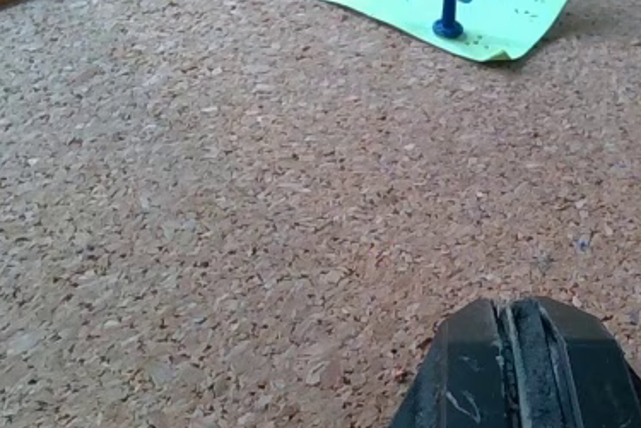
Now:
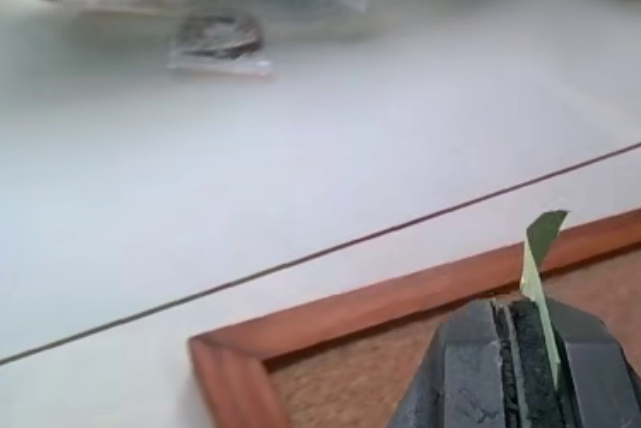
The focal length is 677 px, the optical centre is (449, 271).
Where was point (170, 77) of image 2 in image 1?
out of view
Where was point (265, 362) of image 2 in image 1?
out of view
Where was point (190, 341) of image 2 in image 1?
out of view
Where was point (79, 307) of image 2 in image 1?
out of view
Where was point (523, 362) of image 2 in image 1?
on the gripper
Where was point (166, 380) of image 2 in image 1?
out of view
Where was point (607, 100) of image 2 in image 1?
out of view
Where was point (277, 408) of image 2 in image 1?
out of view
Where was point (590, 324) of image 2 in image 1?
on the gripper
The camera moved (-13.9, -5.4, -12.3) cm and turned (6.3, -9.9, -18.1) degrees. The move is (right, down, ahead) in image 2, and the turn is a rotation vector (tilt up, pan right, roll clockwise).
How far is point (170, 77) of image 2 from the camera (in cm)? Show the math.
Match in image 1: out of view, so can't triangulate
Depth by eye ≈ 31.2 cm
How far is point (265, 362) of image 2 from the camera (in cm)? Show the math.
Match in image 1: out of view, so can't triangulate
Depth by eye ≈ 21.9 cm
